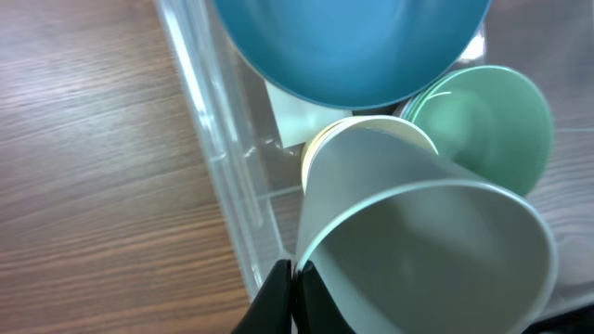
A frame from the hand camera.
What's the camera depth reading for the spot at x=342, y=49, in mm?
Approx. 264 millimeters
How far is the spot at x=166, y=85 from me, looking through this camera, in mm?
Approx. 267 millimeters
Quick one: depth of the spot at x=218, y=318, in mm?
Approx. 312 millimeters
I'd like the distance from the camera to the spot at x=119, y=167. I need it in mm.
Approx. 274 millimeters
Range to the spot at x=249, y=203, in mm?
Approx. 293 millimeters
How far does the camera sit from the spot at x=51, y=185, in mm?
Approx. 271 millimeters
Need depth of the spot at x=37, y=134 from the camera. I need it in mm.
Approx. 262 millimeters
